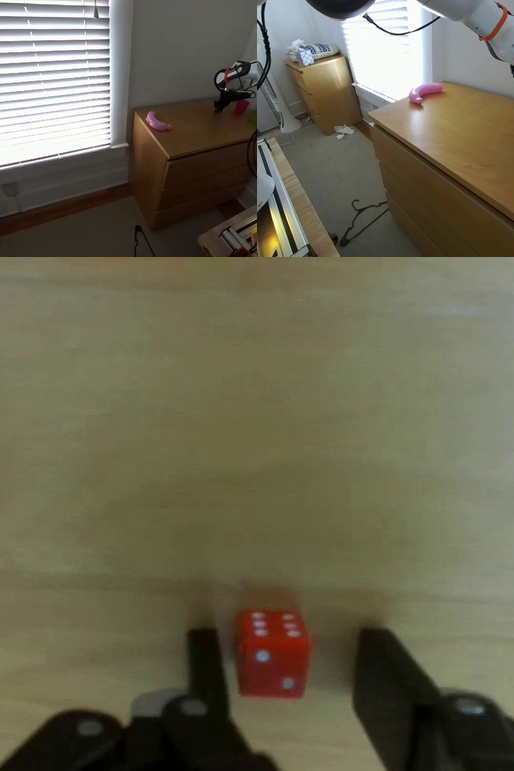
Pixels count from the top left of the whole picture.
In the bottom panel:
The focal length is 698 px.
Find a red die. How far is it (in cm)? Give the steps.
Position in the image: (272, 654)
Endpoints: (272, 610), (272, 696)
Apparent size = 696 - 610 = 86 px
True size: about 2.0 cm
Depth = focal length * true size / apparent size = 698 * 2.0 / 86 = 16.2 cm
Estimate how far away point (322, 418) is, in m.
0.146
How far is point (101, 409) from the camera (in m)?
0.146
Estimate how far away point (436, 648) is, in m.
0.172
